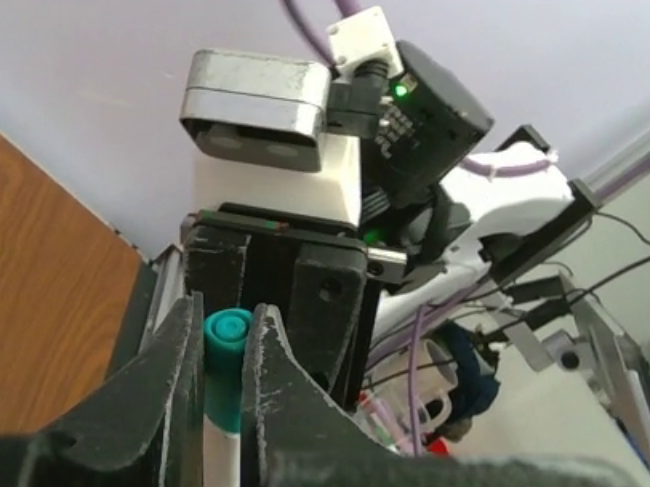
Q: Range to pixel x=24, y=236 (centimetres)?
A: 58.6 cm.
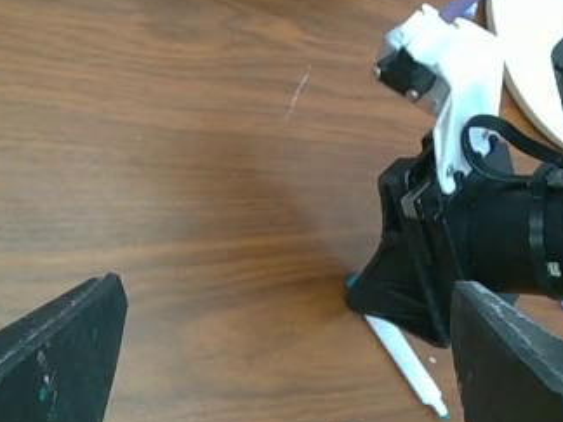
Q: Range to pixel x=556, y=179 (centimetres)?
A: 28.9 cm.
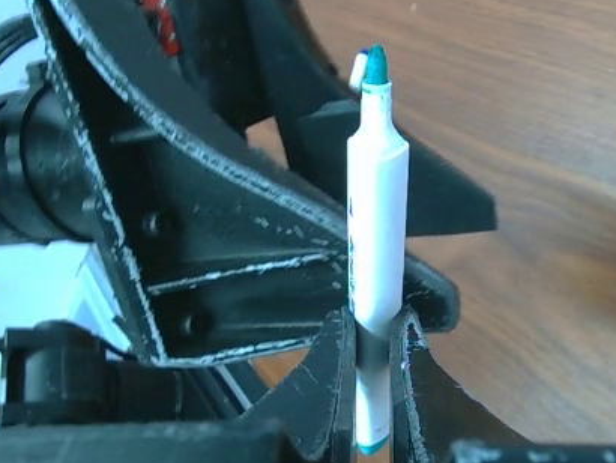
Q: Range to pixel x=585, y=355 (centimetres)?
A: 27.5 cm.
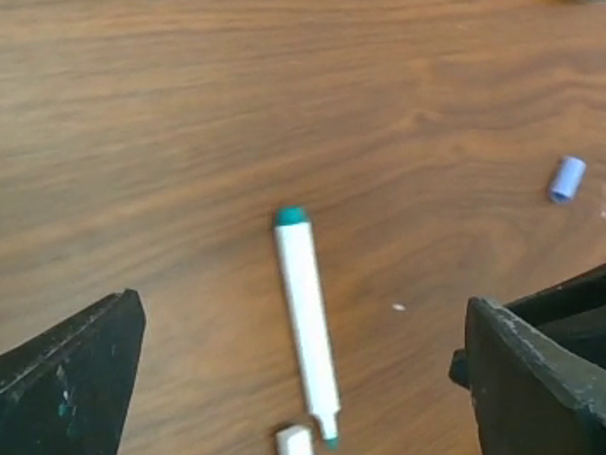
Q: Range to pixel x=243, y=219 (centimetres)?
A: 28.6 cm.
